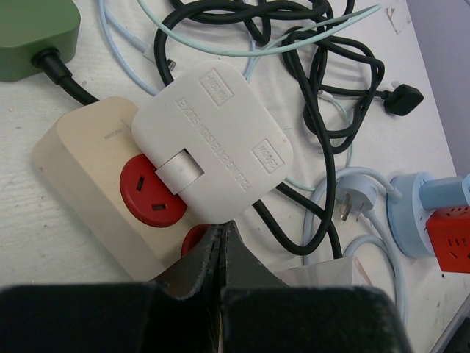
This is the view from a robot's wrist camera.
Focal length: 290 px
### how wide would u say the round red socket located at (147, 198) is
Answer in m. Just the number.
0.019

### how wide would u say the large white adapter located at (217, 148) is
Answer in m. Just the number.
0.055

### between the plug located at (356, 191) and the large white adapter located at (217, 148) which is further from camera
plug

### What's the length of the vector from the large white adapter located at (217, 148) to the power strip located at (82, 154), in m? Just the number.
0.056

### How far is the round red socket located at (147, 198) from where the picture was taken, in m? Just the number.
0.127

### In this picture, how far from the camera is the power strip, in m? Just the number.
0.117

